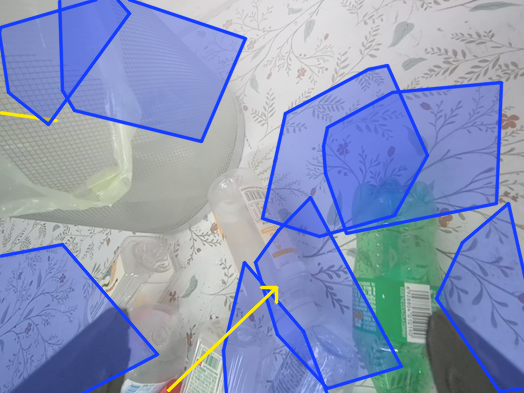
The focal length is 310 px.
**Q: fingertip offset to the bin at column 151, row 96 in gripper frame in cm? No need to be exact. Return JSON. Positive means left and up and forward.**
{"left_cm": 11, "up_cm": 1, "forward_cm": 20}

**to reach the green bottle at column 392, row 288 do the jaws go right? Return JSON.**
{"estimate": true}

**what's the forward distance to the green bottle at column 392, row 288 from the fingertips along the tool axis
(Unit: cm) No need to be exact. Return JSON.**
{"estimate_cm": 8}

